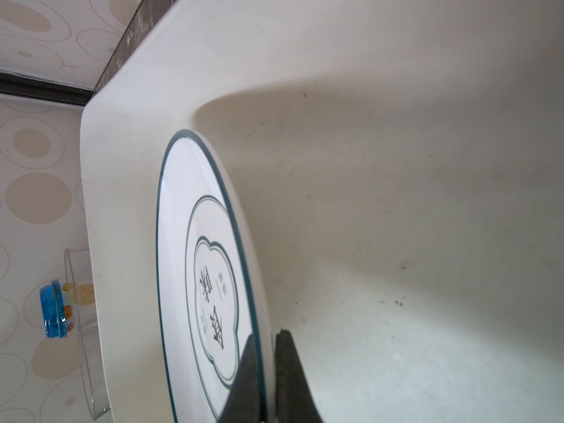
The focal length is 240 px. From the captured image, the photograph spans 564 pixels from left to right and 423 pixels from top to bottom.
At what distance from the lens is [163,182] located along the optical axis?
0.597ft

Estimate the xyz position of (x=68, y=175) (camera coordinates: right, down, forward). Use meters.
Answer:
(-0.502, -0.080, 0.530)

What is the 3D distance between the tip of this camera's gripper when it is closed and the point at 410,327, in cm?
6.0

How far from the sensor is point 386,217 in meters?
0.103

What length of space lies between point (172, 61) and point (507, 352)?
0.149m

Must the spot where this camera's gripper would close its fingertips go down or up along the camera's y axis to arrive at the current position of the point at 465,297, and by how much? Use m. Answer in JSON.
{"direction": "up", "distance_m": 0.021}

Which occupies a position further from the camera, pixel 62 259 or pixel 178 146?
pixel 62 259

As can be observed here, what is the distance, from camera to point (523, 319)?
0.079 metres

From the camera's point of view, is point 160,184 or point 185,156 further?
point 160,184

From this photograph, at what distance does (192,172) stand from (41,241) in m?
0.593

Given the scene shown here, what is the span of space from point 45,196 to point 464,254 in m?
0.723

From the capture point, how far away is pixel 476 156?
0.080 meters

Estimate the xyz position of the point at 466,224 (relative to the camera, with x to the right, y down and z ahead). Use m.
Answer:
(0.063, 0.004, 0.085)

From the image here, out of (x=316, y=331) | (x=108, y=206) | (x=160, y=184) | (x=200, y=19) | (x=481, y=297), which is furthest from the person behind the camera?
(x=108, y=206)

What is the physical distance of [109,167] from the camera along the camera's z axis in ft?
0.660

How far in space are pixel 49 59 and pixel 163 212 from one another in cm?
46.9

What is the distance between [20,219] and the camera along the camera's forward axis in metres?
0.472

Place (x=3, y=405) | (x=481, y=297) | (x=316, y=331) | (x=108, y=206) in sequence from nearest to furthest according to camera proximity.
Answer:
(x=481, y=297) < (x=316, y=331) < (x=108, y=206) < (x=3, y=405)

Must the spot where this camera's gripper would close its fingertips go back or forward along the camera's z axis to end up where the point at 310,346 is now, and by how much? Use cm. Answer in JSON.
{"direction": "forward", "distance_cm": 4.5}

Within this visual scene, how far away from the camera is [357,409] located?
12.3 centimetres

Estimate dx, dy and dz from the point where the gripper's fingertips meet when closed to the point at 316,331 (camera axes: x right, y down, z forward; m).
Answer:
(0.025, 0.014, 0.042)

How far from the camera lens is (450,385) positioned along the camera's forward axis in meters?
0.094

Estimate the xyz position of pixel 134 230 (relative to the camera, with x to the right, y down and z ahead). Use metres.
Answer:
(-0.144, 0.017, 0.223)

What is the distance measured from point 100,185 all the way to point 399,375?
0.249 m

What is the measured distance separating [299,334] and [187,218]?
0.109 m

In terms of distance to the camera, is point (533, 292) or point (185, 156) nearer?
point (533, 292)

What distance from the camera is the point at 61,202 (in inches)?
20.55
